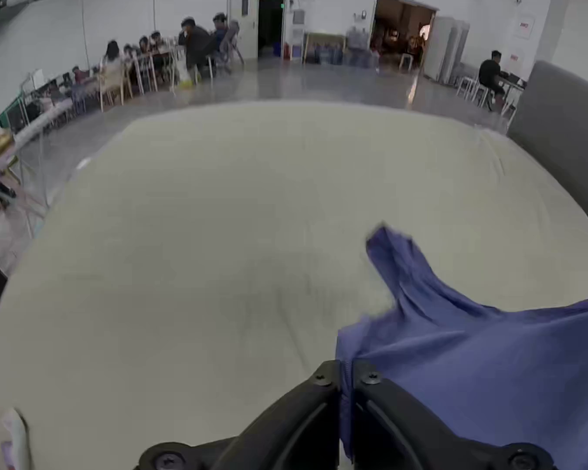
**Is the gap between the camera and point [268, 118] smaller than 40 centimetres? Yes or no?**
no

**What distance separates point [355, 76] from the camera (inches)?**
Depth: 157.1 inches.

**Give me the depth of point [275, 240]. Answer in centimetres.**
Its depth is about 43.1 centimetres.

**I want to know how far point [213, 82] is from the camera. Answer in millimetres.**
About 3687 millimetres from the camera.

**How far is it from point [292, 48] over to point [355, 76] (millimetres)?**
Best guess: 2113 millimetres.

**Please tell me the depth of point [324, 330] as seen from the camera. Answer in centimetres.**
Roughly 31.6 centimetres.

